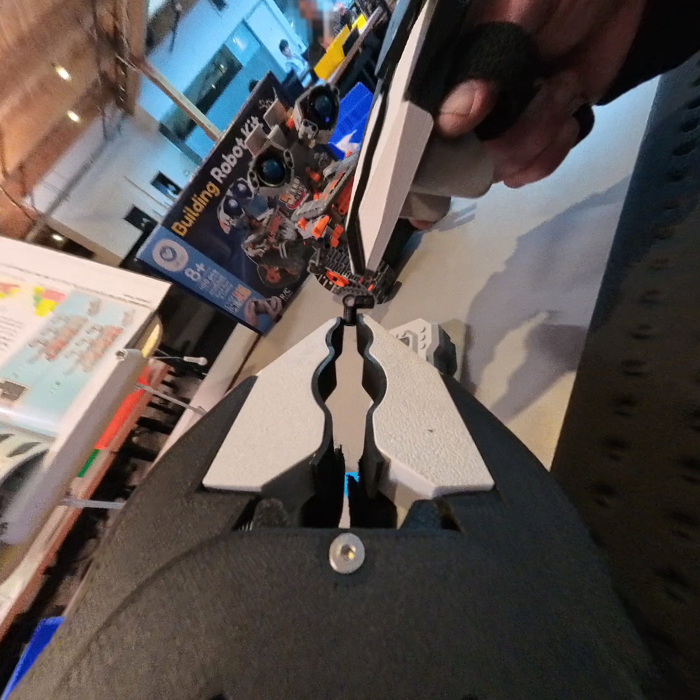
Depth check: which is nearer the camera, the kit box seen at <227, 212> or the surface at <222, 460>?

The surface at <222, 460>

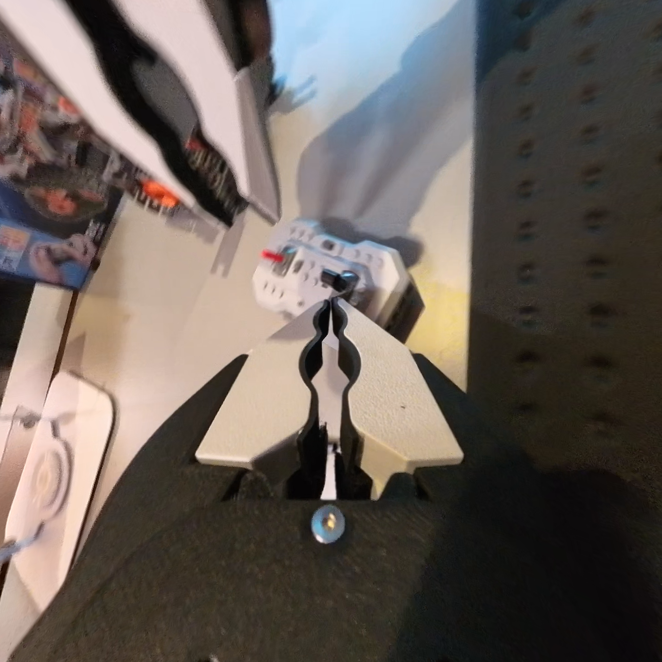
Depth check: which is nearer the camera, the surface at <481, 473> or the printed box seen at <46, 200>?

The surface at <481, 473>

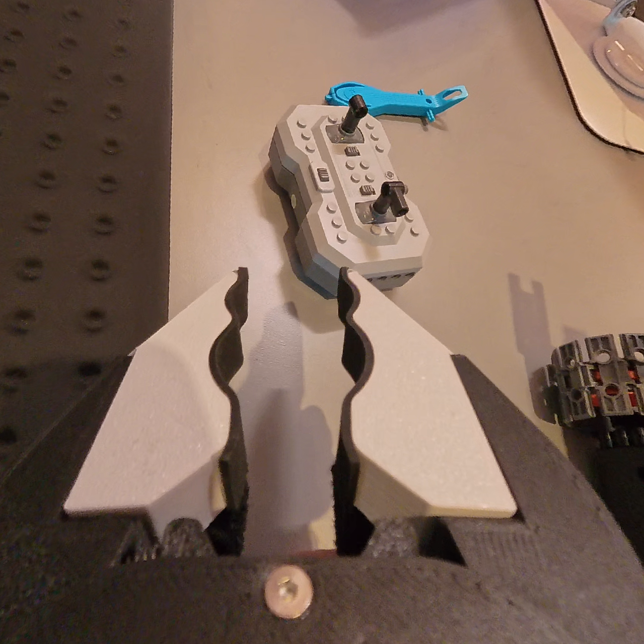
Depth check: which is nearer the camera, the surface at <381, 504> or the surface at <262, 355>?

The surface at <381, 504>

